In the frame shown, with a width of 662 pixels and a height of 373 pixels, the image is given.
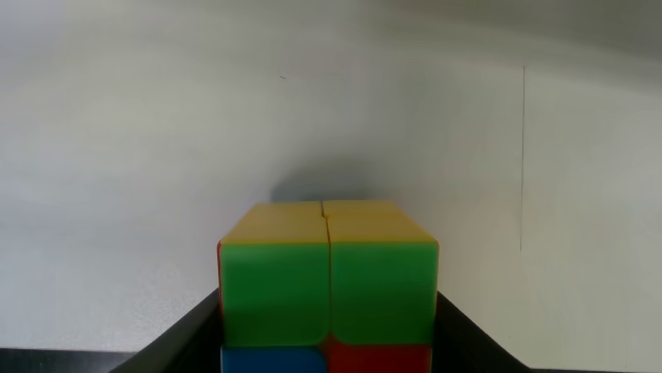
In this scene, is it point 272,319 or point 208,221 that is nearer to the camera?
point 272,319

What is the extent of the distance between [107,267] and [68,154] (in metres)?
0.05

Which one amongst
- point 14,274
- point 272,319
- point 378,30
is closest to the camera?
point 272,319

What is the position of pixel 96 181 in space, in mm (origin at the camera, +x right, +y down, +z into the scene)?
(-96, -3, 138)

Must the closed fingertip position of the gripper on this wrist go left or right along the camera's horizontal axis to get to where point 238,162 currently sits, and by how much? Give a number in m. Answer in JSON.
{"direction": "left", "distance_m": 0.041}

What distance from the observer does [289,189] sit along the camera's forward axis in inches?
6.03

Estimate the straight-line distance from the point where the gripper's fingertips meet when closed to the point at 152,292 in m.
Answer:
0.08

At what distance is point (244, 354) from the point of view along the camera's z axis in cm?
8.1

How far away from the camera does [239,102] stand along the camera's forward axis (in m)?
0.15

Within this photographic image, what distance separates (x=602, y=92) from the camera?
0.637 feet

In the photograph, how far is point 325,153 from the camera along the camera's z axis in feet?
0.52

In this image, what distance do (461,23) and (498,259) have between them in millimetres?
126

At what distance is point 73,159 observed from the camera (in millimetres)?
138

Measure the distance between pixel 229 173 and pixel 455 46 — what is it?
134mm

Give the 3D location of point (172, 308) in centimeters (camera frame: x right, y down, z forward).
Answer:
(-6.4, 4.8, 13.7)

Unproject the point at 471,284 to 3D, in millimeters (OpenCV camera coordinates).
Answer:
(69, 46, 163)

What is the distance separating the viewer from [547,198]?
0.586 ft

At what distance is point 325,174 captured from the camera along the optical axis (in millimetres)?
157

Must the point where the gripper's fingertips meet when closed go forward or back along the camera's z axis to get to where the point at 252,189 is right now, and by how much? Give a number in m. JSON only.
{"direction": "forward", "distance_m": 0.050}

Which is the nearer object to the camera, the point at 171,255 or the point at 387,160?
the point at 171,255

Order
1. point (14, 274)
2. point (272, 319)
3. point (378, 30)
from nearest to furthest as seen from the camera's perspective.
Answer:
point (272, 319) < point (14, 274) < point (378, 30)

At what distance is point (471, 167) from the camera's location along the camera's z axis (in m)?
0.17

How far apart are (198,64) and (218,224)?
0.07 m

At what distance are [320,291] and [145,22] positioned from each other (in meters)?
0.15

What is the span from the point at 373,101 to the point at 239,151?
0.07 meters

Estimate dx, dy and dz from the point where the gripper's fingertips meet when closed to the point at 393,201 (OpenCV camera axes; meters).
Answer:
(0.030, -0.025, 0.062)
